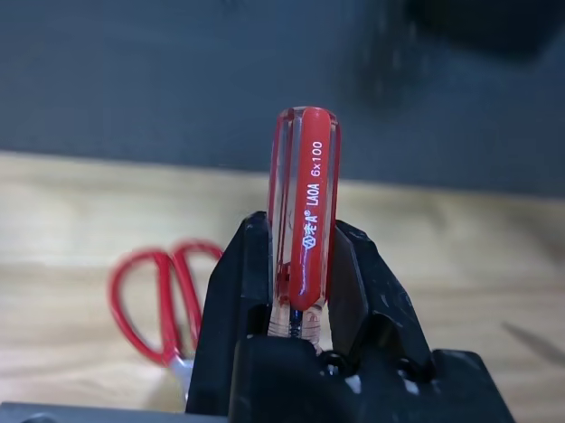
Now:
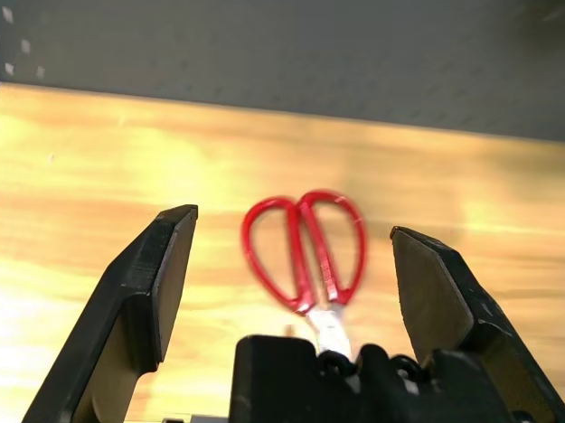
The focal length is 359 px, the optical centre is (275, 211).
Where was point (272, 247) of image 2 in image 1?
[142, 300]
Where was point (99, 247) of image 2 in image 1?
out of view
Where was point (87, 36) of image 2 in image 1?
out of view
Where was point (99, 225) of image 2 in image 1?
out of view
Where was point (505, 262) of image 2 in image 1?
hidden
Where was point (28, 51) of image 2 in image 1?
out of view
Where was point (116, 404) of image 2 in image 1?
on the gripper
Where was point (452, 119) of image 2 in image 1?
hidden
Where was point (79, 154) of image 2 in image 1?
out of view
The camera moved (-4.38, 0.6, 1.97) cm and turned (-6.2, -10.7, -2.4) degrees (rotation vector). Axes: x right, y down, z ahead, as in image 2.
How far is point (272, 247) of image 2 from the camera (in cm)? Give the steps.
In image 1: (142, 300)
Lens distortion: small
Without the rotation = (142, 300) rotated by (6.2, 10.7, 2.4) degrees = (213, 252)
Shift in x = 213 - 272 = -59 px
Pixels from centre = 213 - 275 = -62 px
Depth = (focal length × move right - pixels from centre × move ahead) / shift = (359 × (-4.38) - (-62) × 1.97) / (-59) = (-1572.42 - (-122.14)) / (-59) = -1450.28 / (-59) = 24.6 cm
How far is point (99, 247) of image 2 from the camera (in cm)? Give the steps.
In image 1: out of view, so can't triangulate
Depth by eye ≈ 24.1 cm
